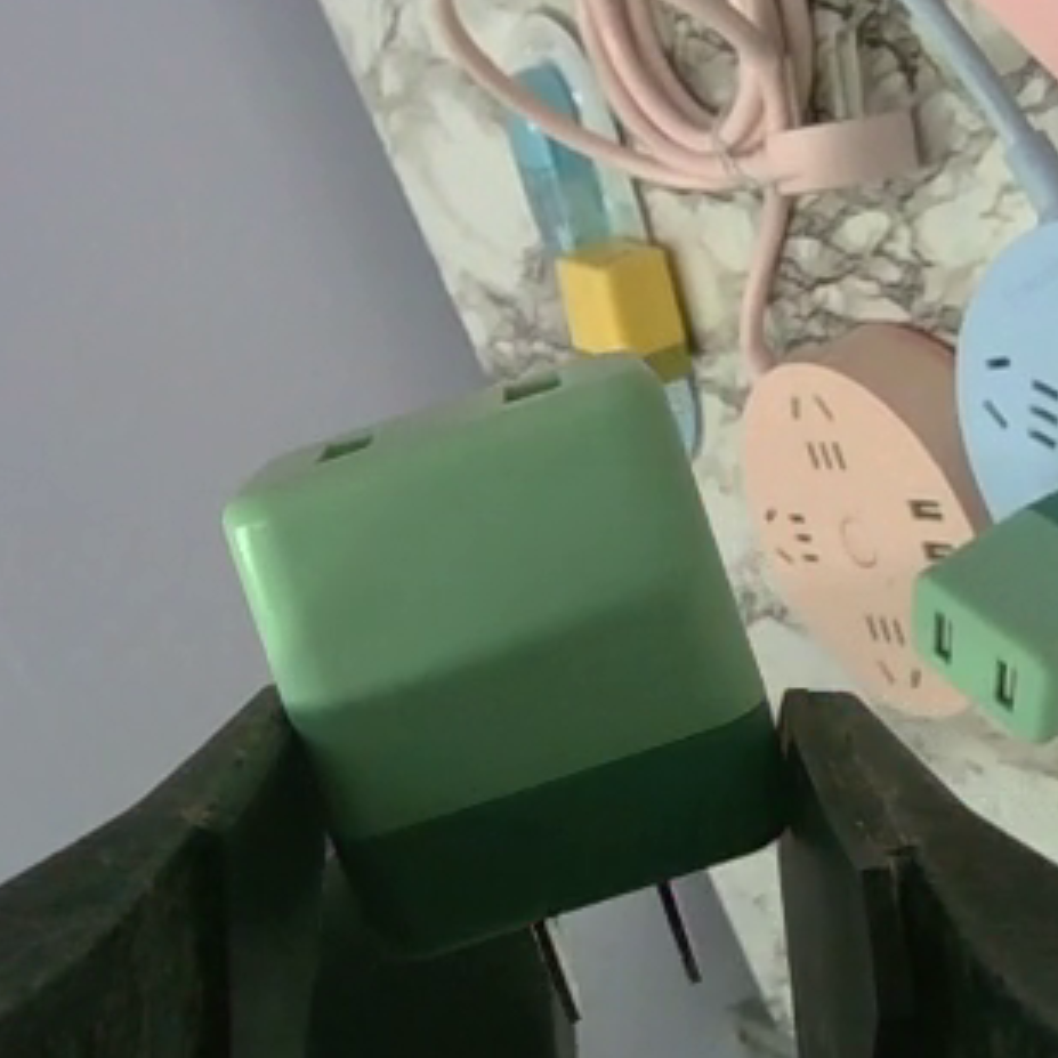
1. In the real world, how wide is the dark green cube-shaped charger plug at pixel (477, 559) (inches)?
Somewhere near 1.5 inches.
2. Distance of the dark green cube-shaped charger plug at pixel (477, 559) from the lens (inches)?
4.9 inches from the camera.
